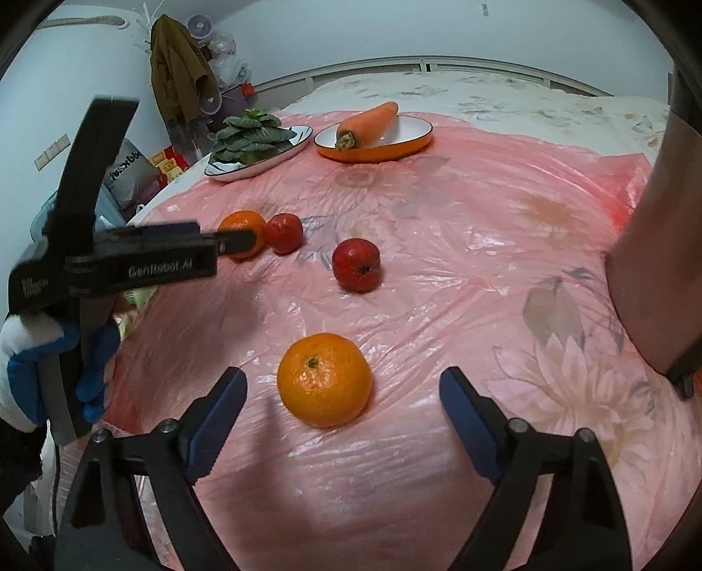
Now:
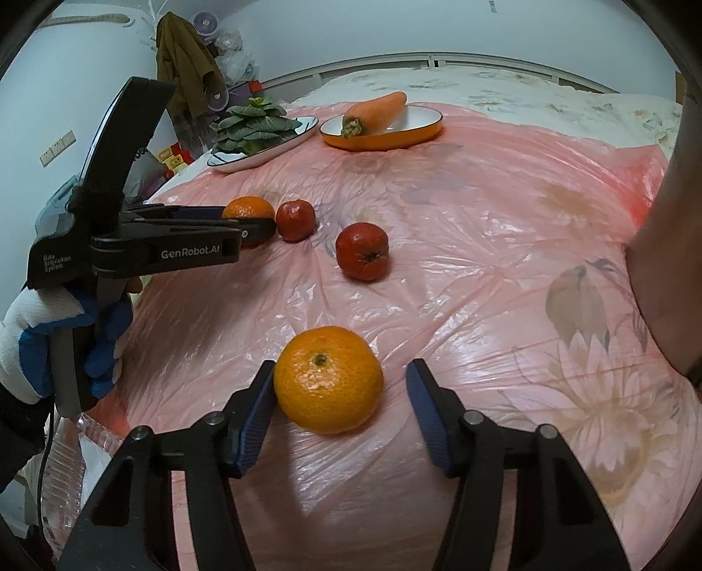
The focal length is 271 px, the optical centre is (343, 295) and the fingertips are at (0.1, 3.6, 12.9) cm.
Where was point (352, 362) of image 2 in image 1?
[340, 363]
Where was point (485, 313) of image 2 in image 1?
[468, 317]
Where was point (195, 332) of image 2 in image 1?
[198, 344]
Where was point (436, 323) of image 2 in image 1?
[423, 327]
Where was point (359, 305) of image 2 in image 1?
[353, 314]
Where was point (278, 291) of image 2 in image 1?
[276, 302]
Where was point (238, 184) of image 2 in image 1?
[236, 195]
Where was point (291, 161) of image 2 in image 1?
[287, 173]
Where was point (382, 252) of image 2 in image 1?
[374, 265]
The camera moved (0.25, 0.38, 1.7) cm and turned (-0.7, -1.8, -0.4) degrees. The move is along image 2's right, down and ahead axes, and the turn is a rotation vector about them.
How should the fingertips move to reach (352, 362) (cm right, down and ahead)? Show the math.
Same point in image 1: (340, 363)
Lens distortion: small
Corrected for the turn = (340, 363) rotated by (0.7, 1.8, 0.4) degrees = (348, 360)
Disparity in x = 348 − 352 = -4 px, too small to triangulate
Depth ≈ 9.4 cm
Right of the camera = (x − centre x) × depth ÷ focal length = (352 − 343) × 9.4 ÷ 271 = 0.3 cm
Down from the camera = (y − centre y) × depth ÷ focal length = (362 − 295) × 9.4 ÷ 271 = 2.3 cm
From the fingertips = (right, down, depth) − fingertips = (0.3, 2.3, 9.4) − (0.1, 3.6, 12.9) = (0.2, -1.3, -3.5) cm
Would closing now pinch that exact spot? no
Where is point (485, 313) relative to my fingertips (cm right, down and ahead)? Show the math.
Same point in image 1: (468, 317)
Lens distortion: too large to triangulate
Depth ≈ 11.9 cm
Right of the camera ≈ 7.0 cm
Down from the camera ≈ 0.9 cm
From the fingertips = (right, down, depth) − fingertips = (7.0, 0.9, 11.9) − (0.1, 3.6, 12.9) = (6.9, -2.7, -1.0) cm
Would closing now pinch that exact spot? no
